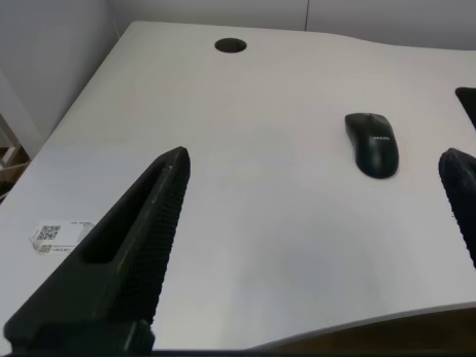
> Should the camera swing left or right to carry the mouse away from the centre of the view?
Left
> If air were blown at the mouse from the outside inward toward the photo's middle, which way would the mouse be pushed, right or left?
Left
